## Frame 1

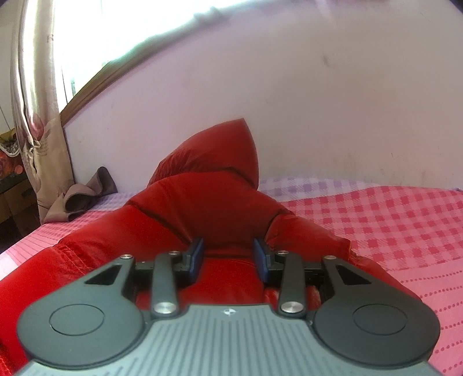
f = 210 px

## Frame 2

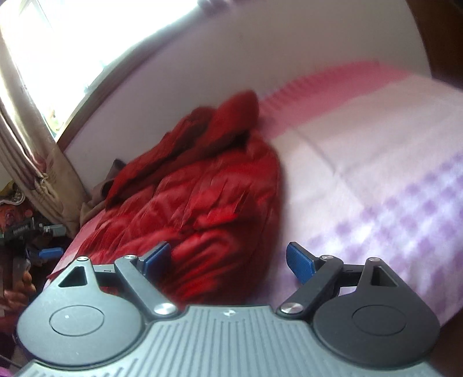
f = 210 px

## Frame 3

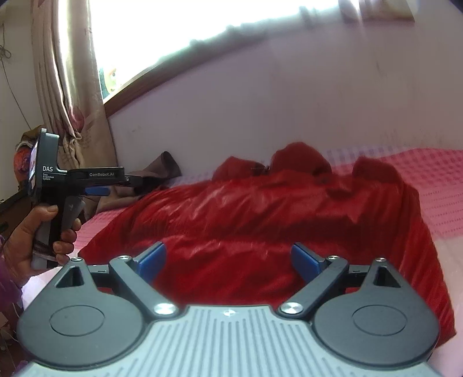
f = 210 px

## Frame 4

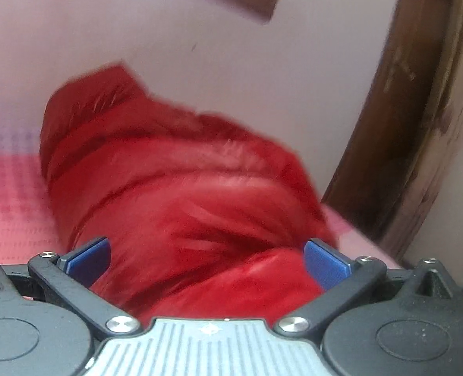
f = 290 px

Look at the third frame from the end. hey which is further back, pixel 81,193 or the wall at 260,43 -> Looks like pixel 81,193.
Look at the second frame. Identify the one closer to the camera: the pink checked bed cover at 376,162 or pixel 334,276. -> Pretty sure it's pixel 334,276.
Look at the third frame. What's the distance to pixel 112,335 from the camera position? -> Roughly 4.1 centimetres from the viewpoint.
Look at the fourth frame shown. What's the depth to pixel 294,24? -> 54.6 centimetres or so.
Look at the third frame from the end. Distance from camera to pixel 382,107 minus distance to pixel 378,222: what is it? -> 9.8 centimetres.
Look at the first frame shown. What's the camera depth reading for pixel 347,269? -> Approximately 7.5 centimetres.
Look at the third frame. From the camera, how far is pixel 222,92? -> Its depth is about 54.5 centimetres.
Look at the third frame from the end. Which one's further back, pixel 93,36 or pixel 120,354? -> Pixel 93,36 is further away.
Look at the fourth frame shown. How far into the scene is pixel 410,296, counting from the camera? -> Its depth is about 6.6 centimetres.
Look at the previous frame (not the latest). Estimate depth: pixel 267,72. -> Roughly 47.2 centimetres from the viewpoint.
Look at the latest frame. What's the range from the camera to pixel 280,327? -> Approximately 6.0 centimetres.
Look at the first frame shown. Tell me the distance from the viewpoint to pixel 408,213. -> Roughly 21.8 centimetres.
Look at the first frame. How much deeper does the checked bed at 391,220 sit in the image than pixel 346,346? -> I'd say 18.5 centimetres.
